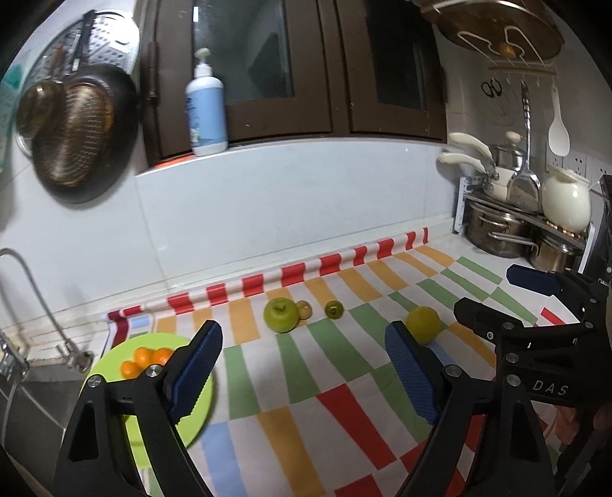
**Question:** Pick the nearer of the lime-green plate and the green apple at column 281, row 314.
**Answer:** The lime-green plate

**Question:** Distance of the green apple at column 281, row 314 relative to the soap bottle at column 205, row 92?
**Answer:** 34.9 centimeters

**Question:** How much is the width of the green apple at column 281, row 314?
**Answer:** 4.8 centimeters

